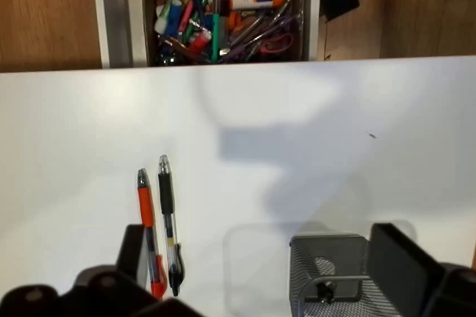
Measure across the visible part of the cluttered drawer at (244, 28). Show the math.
True span: about 29.3 cm
Edges: (129, 28), (317, 28)
Span in the image = 317 - 129 = 188 px
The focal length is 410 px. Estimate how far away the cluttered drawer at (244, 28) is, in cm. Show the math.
Depth = focal length * true span / span in the image = 410 * 29.3 / 188 = 63.9 cm
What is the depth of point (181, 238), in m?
0.411
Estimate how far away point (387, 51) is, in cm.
104.0
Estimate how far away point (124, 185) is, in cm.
40.1
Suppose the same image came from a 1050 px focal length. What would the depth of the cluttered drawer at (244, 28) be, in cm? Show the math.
Depth = focal length * true span / span in the image = 1050 * 29.3 / 188 = 163.6 cm
